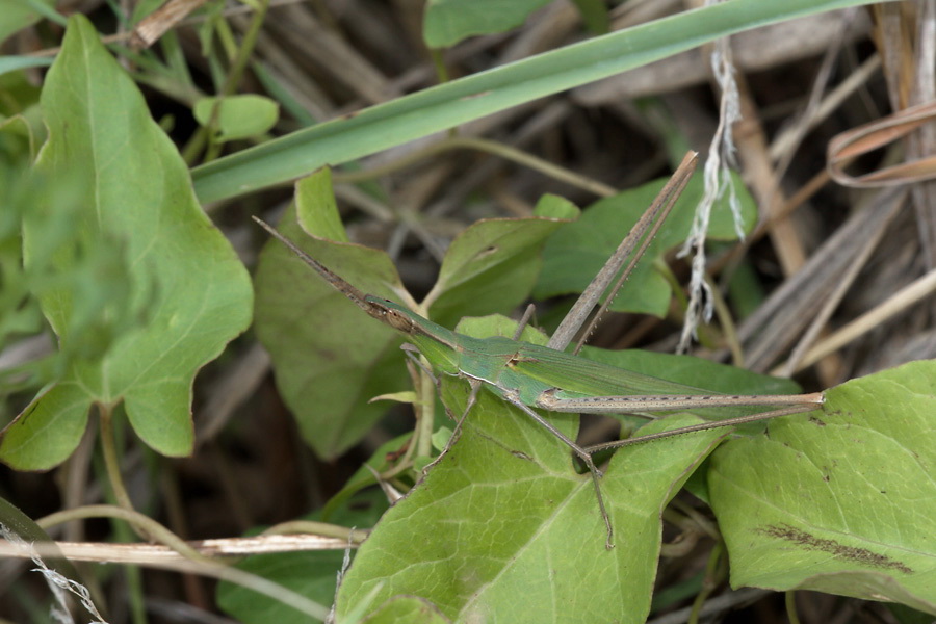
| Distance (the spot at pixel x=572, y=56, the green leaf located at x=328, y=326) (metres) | 0.04 |
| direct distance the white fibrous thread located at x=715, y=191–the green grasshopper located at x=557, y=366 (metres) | 0.03 |
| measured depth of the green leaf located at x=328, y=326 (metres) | 0.14 |
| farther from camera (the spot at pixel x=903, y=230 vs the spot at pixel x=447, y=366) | spot at pixel x=903, y=230 |
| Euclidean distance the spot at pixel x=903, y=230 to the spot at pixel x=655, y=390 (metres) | 0.06 |
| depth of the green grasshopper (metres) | 0.13 |
